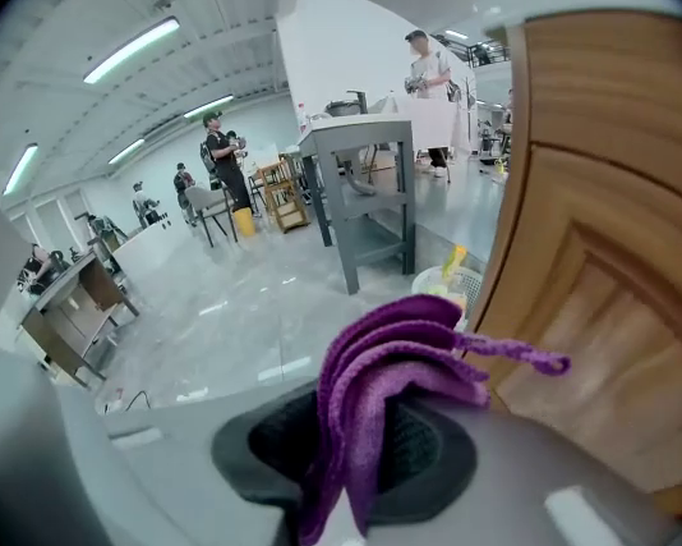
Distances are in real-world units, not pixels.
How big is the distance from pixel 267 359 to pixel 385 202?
90.6 centimetres

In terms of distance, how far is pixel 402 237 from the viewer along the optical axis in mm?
997

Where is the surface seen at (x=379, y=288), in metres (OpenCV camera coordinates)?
(0.212, 0.083, 1.031)

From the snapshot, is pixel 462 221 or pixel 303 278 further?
pixel 303 278

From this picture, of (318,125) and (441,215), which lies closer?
(318,125)

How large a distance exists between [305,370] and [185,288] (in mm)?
1563

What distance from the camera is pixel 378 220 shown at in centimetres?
132.2

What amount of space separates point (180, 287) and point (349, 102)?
205.8 centimetres

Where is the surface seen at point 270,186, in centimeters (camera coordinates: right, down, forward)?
(-80.8, -99.0, 204.0)

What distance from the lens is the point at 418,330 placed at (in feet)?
0.297

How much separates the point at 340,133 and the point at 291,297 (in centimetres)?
88.6

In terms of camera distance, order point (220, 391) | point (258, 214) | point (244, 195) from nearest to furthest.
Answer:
1. point (220, 391)
2. point (244, 195)
3. point (258, 214)

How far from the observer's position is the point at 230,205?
221.5cm

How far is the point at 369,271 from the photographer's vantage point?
1.164 metres

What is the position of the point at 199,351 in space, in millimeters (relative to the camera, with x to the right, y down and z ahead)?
(-816, 440, 926)

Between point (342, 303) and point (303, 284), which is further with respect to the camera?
point (303, 284)

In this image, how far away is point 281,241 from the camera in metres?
1.888

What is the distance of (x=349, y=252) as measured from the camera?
2.996 ft

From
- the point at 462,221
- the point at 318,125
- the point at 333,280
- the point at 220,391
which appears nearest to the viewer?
the point at 318,125

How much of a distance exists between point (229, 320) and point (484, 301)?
50.38 inches

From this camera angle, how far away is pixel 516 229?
11.5cm

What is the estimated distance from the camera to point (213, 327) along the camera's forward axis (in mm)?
1060

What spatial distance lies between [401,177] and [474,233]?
43.3 centimetres
